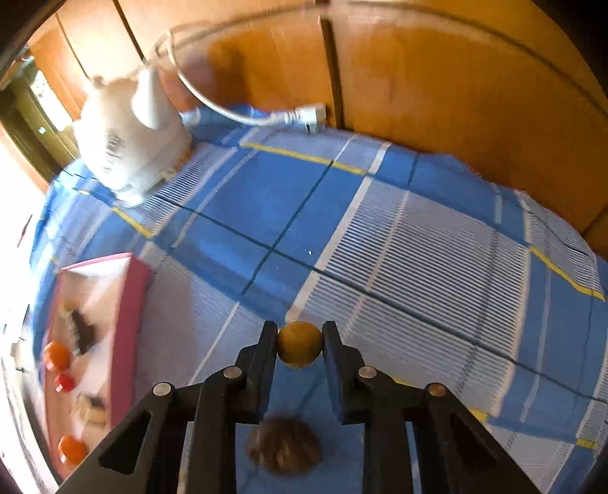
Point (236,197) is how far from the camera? roughly 215 mm
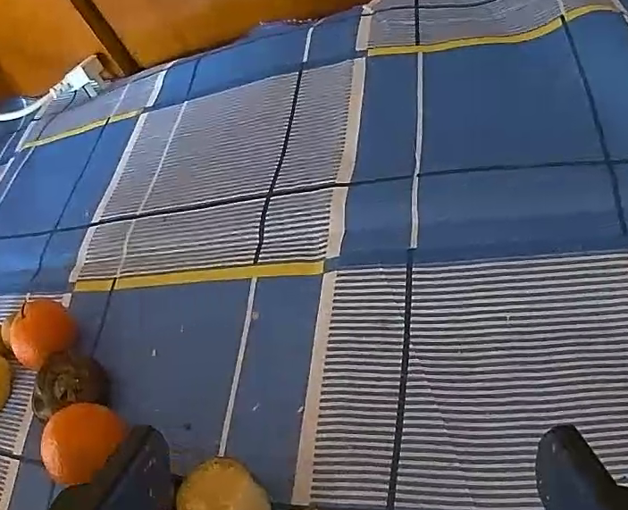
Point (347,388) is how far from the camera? roughly 213 mm
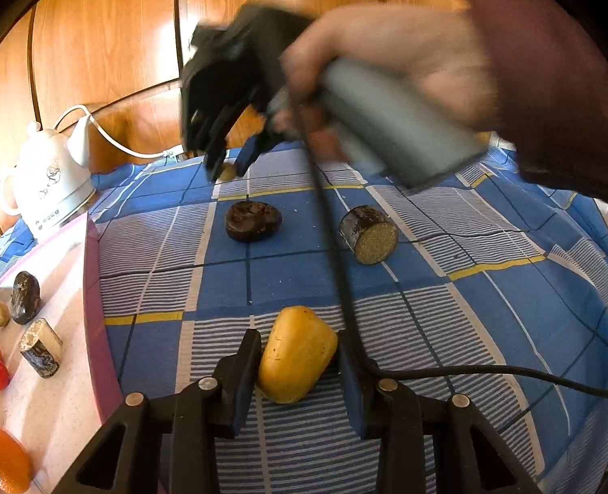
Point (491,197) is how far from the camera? roughly 273 mm
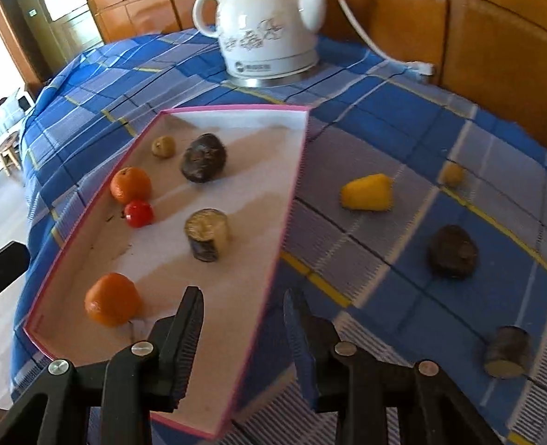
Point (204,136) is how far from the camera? roughly 259 mm
